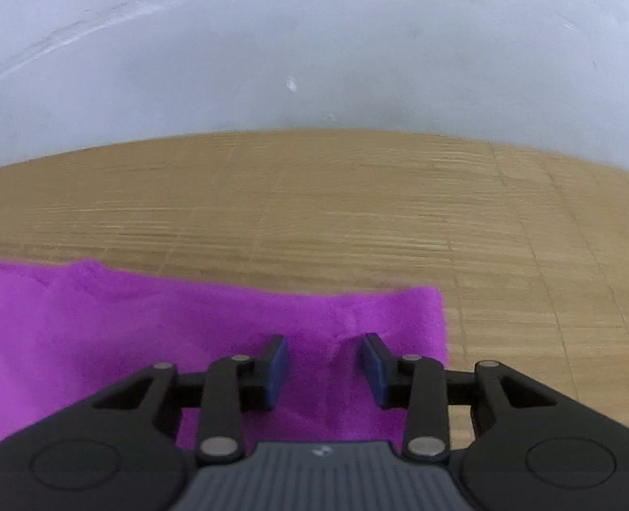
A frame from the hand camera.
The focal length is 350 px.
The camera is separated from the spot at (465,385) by 0.088 m.
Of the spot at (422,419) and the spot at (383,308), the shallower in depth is the spot at (422,419).
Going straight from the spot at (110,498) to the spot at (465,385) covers 0.089 m.
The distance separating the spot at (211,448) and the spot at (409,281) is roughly 0.135 m.
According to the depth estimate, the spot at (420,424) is 0.065 m from the camera.
